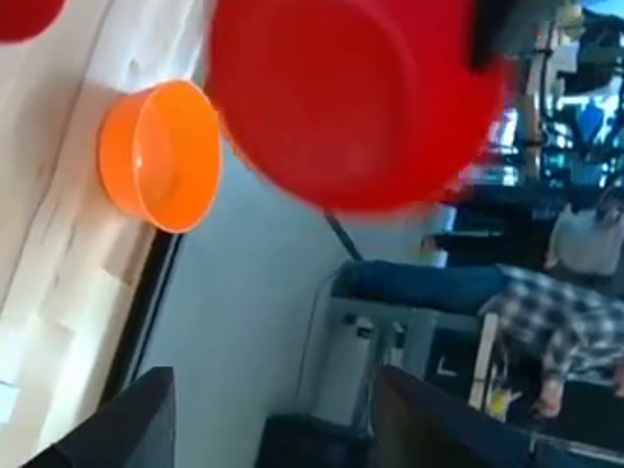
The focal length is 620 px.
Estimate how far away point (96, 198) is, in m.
0.477
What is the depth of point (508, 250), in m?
3.825
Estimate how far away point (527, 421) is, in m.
3.107
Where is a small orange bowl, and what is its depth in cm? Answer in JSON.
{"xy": [162, 153], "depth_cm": 53.1}
